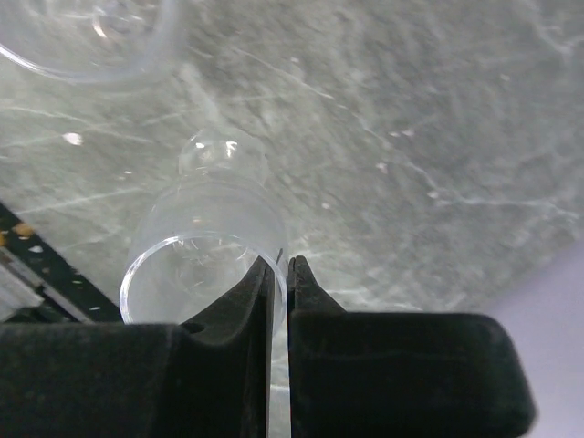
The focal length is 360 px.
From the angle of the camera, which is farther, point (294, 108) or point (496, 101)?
point (496, 101)

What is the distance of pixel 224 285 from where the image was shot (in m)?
0.168

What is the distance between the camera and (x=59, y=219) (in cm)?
28.4

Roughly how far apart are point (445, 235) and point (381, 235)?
0.083 m

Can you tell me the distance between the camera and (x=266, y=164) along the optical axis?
0.317 meters

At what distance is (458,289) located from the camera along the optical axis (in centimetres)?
44.7

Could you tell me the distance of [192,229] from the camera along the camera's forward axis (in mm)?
131

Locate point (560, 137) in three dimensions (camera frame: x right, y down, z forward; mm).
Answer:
(297, -90, 403)

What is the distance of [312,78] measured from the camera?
0.987 ft

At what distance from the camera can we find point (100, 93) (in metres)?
0.261

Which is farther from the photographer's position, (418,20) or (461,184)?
(461,184)

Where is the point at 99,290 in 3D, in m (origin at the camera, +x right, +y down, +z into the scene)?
(-0.177, 0.066, 0.317)

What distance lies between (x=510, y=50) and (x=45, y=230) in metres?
0.447

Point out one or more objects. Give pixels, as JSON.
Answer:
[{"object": "clear wine glass", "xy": [195, 242]}]

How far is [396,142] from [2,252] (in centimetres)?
35.2

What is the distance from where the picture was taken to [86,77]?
25.5cm

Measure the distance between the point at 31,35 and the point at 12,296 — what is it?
0.678 ft

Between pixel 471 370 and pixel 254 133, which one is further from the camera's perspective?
pixel 254 133
